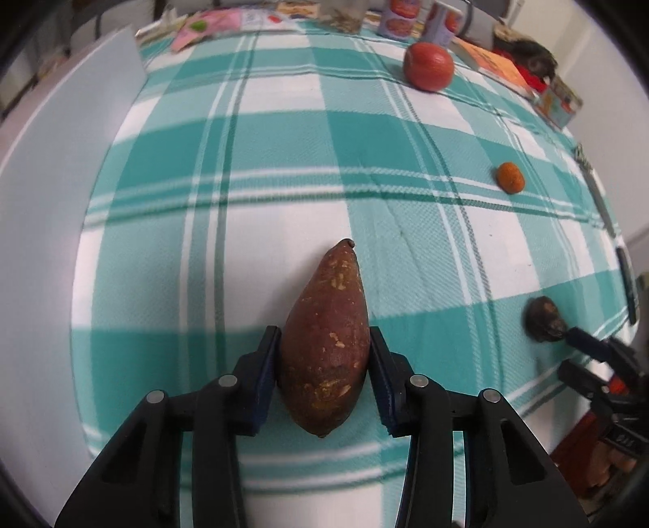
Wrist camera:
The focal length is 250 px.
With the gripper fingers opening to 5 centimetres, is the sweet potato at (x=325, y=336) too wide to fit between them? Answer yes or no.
no
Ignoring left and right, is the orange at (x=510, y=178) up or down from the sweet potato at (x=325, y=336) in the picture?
up
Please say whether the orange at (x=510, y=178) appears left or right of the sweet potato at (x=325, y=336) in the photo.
right
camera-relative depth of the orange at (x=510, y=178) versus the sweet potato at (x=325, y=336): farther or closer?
farther
